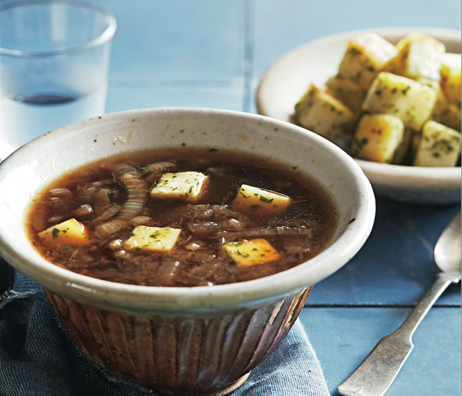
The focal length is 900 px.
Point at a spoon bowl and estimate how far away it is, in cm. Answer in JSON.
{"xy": [449, 246], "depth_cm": 46.6}
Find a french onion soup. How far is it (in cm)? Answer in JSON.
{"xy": [182, 217], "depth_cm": 37.8}
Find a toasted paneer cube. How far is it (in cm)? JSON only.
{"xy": [400, 99], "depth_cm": 48.7}
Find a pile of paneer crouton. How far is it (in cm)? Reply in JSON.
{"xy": [390, 102], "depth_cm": 48.8}
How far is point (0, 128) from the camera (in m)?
0.543
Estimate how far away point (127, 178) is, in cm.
40.0
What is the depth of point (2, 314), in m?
0.413
